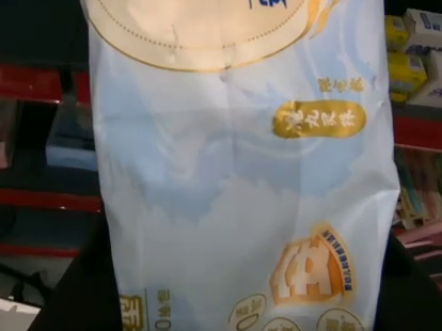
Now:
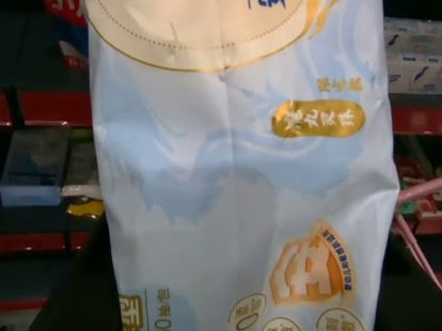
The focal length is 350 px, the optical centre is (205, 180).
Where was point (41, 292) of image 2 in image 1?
[74, 243]
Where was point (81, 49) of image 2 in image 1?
hidden
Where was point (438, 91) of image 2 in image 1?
out of view
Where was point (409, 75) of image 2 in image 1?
out of view
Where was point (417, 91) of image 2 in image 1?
out of view
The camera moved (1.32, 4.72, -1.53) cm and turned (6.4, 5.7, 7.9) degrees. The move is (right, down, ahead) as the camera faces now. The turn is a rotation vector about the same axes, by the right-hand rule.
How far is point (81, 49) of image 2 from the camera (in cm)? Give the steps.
Same point in image 1: hidden, so can't triangulate
Depth by eye ≈ 38.9 cm
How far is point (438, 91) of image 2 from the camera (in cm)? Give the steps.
Same point in image 1: out of view, so can't triangulate
Depth by eye ≈ 53.0 cm
